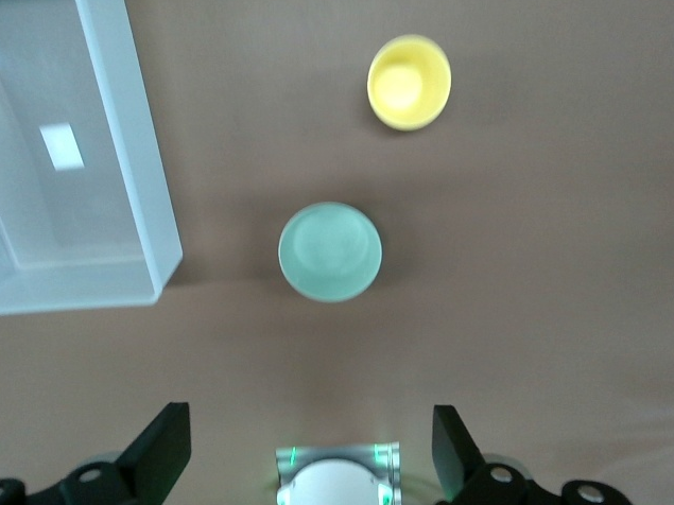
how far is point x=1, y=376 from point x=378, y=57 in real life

About 67.6 cm

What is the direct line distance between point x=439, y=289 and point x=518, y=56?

About 28.7 cm

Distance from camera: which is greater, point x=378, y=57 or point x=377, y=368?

Point x=377, y=368

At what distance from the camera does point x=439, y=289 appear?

About 54.5 cm

